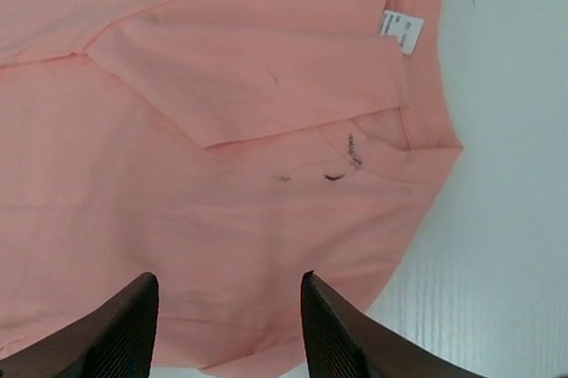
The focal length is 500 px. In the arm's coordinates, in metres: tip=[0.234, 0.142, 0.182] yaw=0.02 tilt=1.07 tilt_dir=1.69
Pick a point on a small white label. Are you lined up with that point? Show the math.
Small white label: pixel (406, 27)
Going straight down, the gripper lands at: (285, 297)
Error right in the picture ≈ 0.079 m
Error up in the picture ≈ 0.160 m
Picture right, in the arm's axes = (cos(yaw), sin(yaw)) = (cos(0.02), sin(0.02)) = (1.000, 0.020)
Picture up, in the arm's axes = (-sin(yaw), cos(yaw)) = (-0.020, 1.000)
Move = error right · picture right + error up · picture up = 0.079 · (1.000, 0.020) + 0.160 · (-0.020, 1.000) = (0.076, 0.162) m
Goal = tip + move = (0.234, 0.142) + (0.076, 0.162) = (0.310, 0.304) m
Distance to move = √(0.076² + 0.162²) = 0.179 m
Lined up (within 0.02 m)? 0.179 ≥ 0.02, so no
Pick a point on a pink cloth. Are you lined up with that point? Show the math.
Pink cloth: pixel (73, 104)
Going straight down, the gripper lands at: (285, 297)
Error right in the picture ≈ -0.143 m
Error up in the picture ≈ 0.135 m
Picture right, in the arm's axes = (cos(yaw), sin(yaw)) = (cos(0.02), sin(0.02)) = (1.000, 0.020)
Picture up, in the arm's axes = (-sin(yaw), cos(yaw)) = (-0.020, 1.000)
Move = error right · picture right + error up · picture up = -0.143 · (1.000, 0.020) + 0.135 · (-0.020, 1.000) = (-0.146, 0.132) m
Goal = tip + move = (0.234, 0.142) + (-0.146, 0.132) = (0.088, 0.274) m
Distance to move = √((-0.146)² + 0.132²) = 0.197 m
Lined up (within 0.02 m)? 0.197 ≥ 0.02, so no
